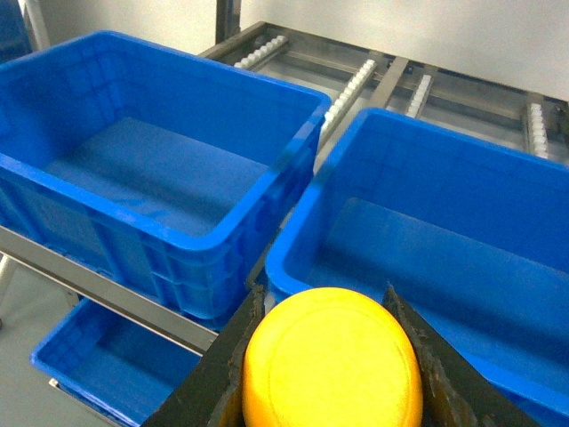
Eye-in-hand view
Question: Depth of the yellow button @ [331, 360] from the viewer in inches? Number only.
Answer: 2.7

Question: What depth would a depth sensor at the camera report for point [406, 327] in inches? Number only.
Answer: 3.2

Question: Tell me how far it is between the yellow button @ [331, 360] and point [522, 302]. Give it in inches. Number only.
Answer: 20.9

